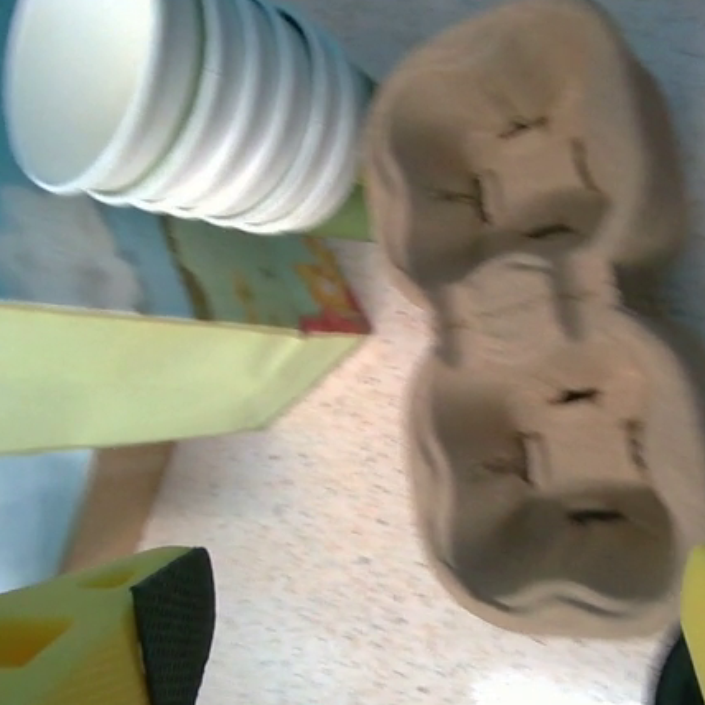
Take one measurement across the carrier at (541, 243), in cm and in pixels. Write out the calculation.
Real size ≈ 21.0 cm
Endpoints: (507, 4), (598, 637)
Apparent size = √((598 - 507)² + (637 - 4)²) = 640 px
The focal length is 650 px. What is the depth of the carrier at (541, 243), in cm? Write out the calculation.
Depth = focal length · real size / apparent size = 650 · 21.0 / 640 = 21.3 cm
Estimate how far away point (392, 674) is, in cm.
35.5
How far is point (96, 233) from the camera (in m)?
0.252
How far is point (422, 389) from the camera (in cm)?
23.9
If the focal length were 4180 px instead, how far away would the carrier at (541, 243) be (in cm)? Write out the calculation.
Depth = focal length · real size / apparent size = 4180 · 21.0 / 640 = 137.2 cm
